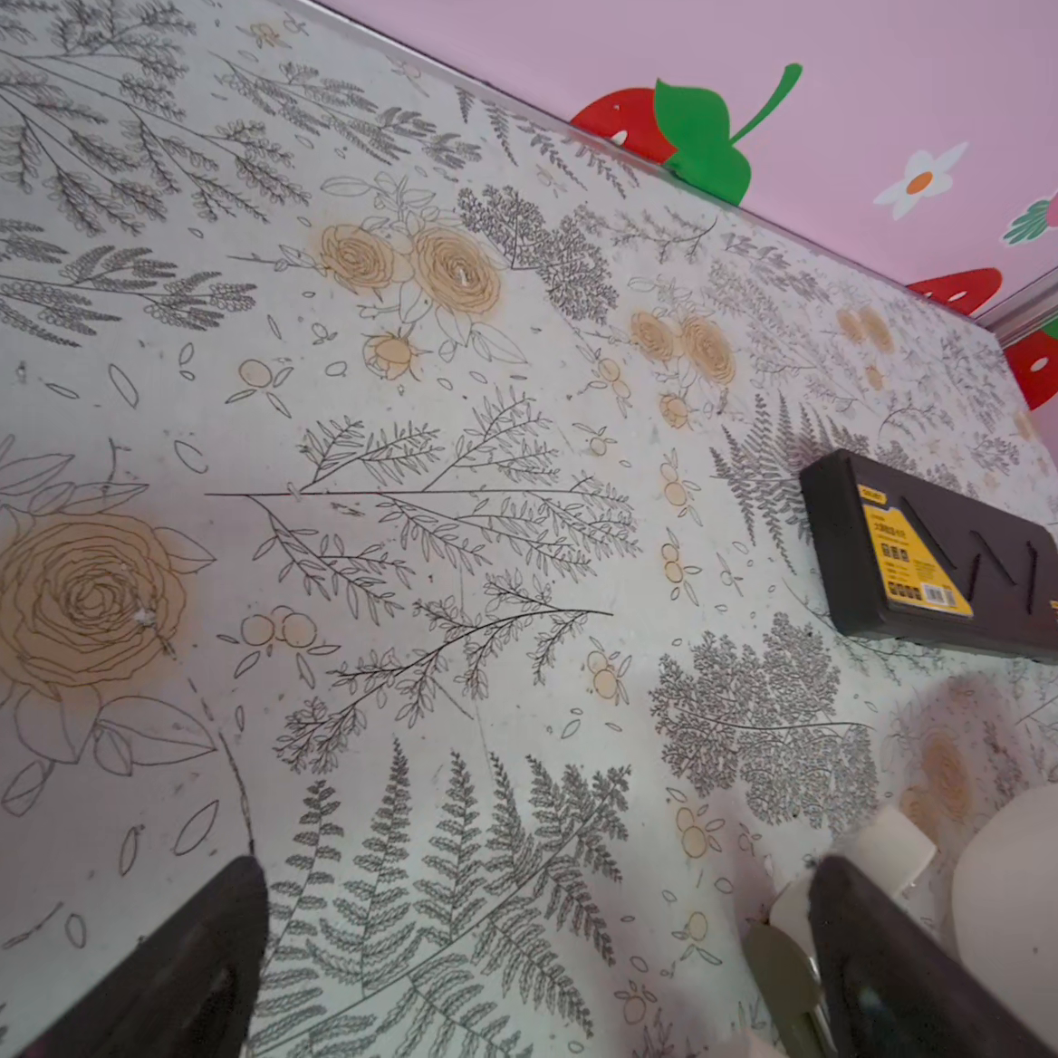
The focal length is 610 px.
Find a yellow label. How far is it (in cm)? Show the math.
Position in the image: (916, 580)
Edges: (864, 512), (936, 611)
Span in pixels = sqrt((936 - 864)^2 + (611 - 512)^2) = 122 px
True span: about 6.1 cm
Distance from the camera = focal length * true span / span in pixels = 610 * 6.1 / 122 = 30.5 cm
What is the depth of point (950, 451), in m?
0.455
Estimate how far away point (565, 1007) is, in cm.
17.3
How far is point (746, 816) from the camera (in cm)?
23.1
